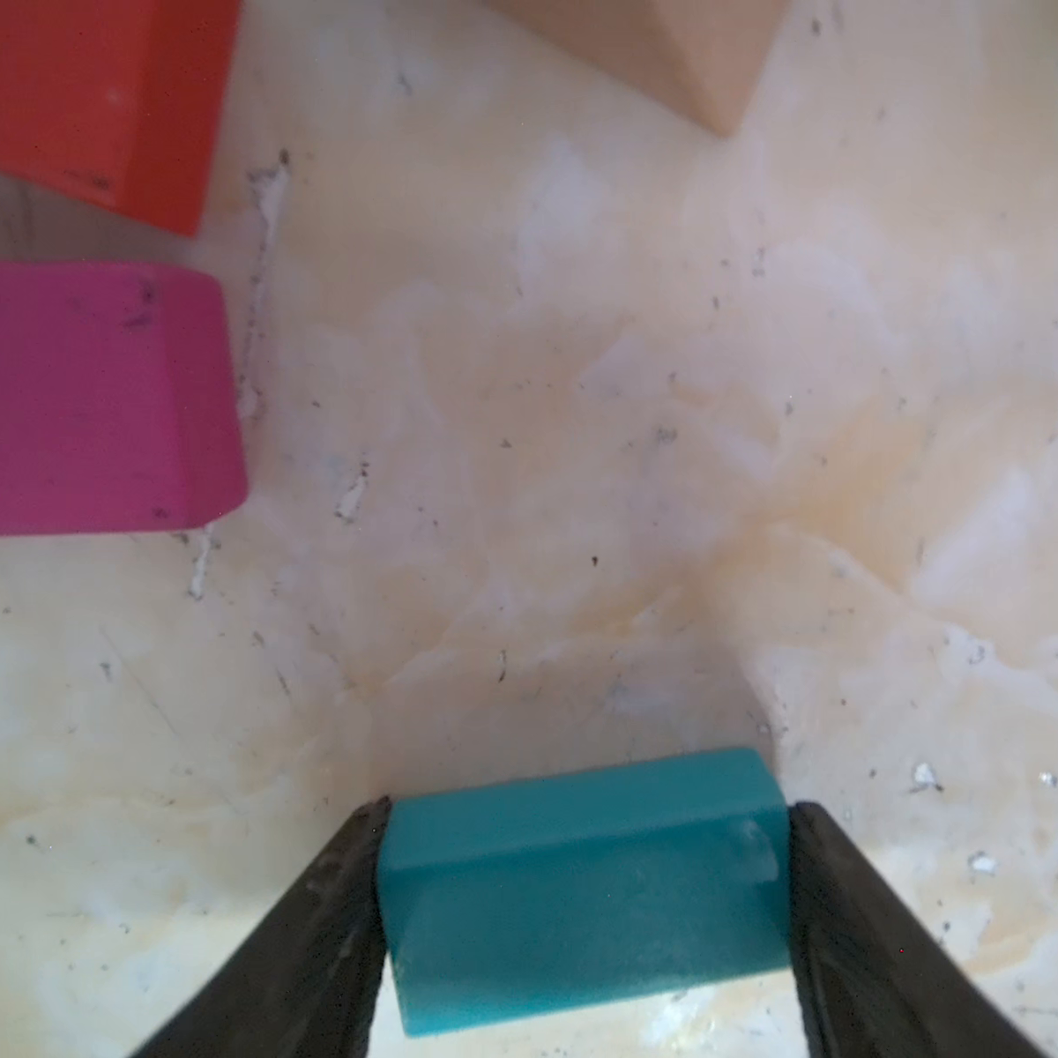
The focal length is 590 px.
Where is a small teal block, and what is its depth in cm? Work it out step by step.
Pixel: (594, 887)
Edges: (384, 922), (788, 850)
Size in the image = sqrt((788 - 384)^2 + (922 - 850)^2) = 410 px
Physical size: about 6.0 cm
Depth = focal length * physical size / size in the image = 590 * 6.0 / 410 = 8.6 cm
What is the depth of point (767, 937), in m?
0.089
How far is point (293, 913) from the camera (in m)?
0.071
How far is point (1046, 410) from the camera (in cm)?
9.4
